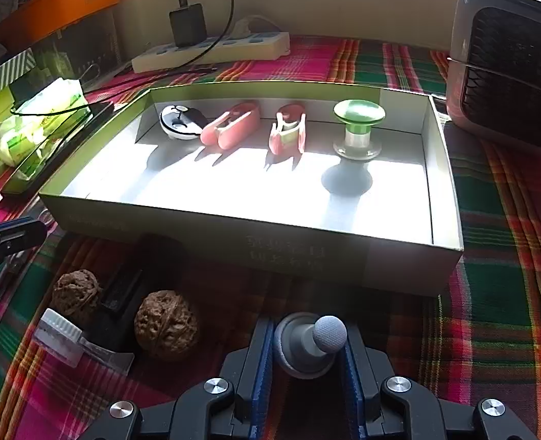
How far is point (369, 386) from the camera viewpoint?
71 millimetres

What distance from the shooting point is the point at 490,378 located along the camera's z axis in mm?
96

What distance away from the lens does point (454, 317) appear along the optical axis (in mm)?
119

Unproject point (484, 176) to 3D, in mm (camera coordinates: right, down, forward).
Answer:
(149, -34, 184)

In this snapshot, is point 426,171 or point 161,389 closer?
point 161,389

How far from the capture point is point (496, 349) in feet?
0.34

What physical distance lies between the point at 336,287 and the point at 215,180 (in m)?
0.11

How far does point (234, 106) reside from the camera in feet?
0.79

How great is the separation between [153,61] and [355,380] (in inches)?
20.53

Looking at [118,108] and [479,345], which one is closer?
[479,345]

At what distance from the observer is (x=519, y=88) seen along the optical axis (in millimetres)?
163

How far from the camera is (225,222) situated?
12.9 centimetres

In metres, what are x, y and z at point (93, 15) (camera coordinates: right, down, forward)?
(-0.344, -0.390, 0.431)

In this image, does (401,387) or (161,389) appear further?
(161,389)

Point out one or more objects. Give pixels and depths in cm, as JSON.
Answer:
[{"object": "open box", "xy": [356, 261], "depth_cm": 12.4}, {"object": "white-capped jar", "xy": [60, 336], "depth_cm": 11.4}, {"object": "green-topped spool", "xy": [357, 128], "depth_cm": 19.2}]

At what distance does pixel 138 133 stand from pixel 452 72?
0.890 ft

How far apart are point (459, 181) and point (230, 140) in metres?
0.16

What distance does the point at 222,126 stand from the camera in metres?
0.23
